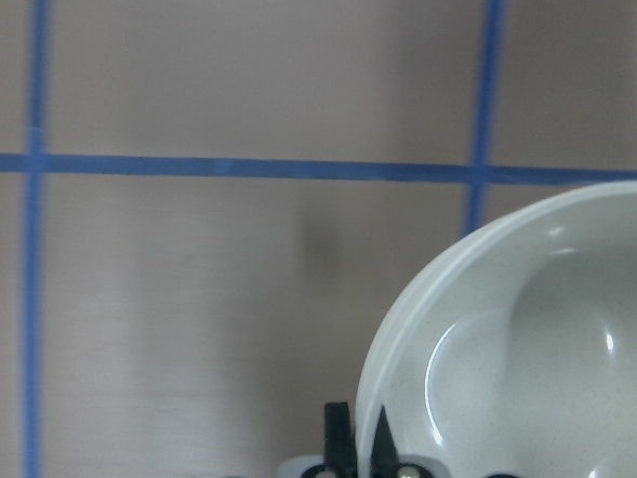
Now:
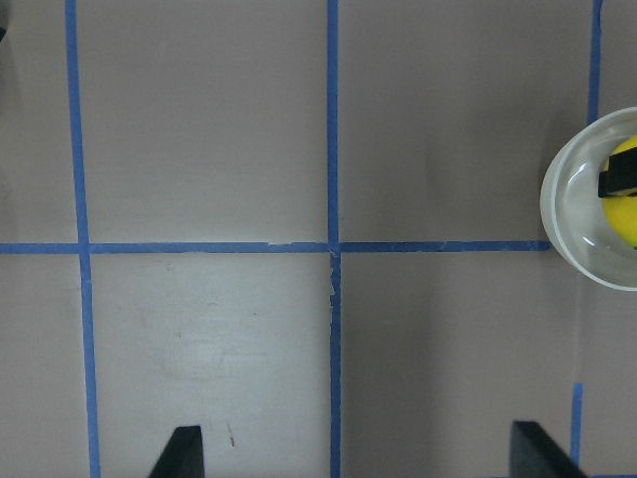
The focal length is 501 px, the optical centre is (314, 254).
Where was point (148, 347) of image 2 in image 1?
out of view
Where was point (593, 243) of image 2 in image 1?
out of view
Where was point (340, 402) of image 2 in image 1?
out of view
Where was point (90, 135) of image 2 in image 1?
out of view
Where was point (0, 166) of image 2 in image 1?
out of view
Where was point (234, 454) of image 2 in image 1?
out of view
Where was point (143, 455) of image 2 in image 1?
out of view
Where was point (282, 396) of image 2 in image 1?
out of view
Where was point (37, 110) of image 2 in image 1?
out of view
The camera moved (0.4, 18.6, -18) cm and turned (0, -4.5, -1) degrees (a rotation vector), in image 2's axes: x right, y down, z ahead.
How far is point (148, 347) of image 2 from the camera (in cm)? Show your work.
In image 1: out of view, so can't triangulate
Estimated depth: about 49.0 cm
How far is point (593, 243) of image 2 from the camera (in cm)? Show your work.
In image 1: out of view, so can't triangulate
Estimated depth: about 47.3 cm
